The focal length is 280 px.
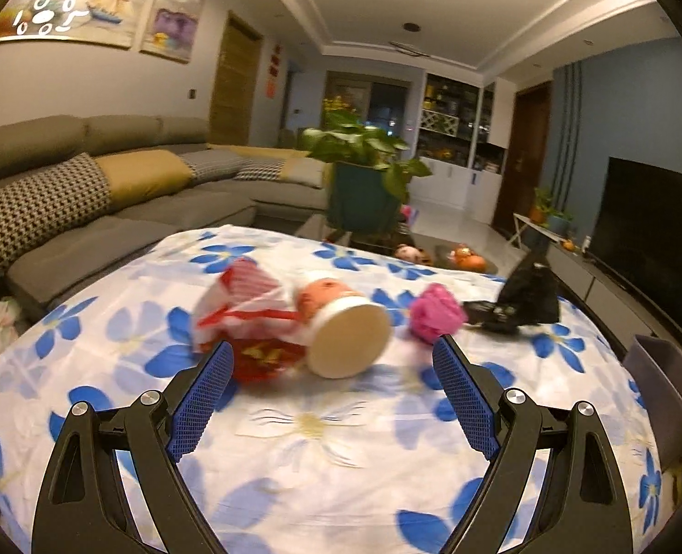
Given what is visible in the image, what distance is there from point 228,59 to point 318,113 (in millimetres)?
2519

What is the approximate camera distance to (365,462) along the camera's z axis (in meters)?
0.157

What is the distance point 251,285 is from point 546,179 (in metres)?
3.531

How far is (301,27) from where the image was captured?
8.703 feet

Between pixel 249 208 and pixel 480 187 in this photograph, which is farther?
pixel 480 187

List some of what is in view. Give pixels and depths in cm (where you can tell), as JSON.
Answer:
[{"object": "bin", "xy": [667, 387]}, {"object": "black crumpled bag", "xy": [527, 296], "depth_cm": 27.0}, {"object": "paper cup", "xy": [346, 333], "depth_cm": 20.0}, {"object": "pink crumpled bag", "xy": [436, 317], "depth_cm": 25.2}]

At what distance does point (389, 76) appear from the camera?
12.962 feet

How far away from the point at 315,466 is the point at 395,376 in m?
0.107

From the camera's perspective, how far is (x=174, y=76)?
1.492 meters

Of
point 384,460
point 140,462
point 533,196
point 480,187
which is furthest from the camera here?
point 480,187

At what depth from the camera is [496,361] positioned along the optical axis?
0.251 metres

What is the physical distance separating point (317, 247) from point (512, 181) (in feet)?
13.636

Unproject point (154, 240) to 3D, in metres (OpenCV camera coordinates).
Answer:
(-0.592, -0.111, 0.740)

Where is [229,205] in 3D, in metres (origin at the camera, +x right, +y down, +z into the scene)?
(-0.565, -0.360, 1.309)

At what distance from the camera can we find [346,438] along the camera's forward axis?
17.4 centimetres

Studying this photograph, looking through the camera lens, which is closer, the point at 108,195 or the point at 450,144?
the point at 108,195

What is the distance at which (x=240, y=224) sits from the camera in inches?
53.66

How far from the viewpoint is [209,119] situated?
2.211 meters
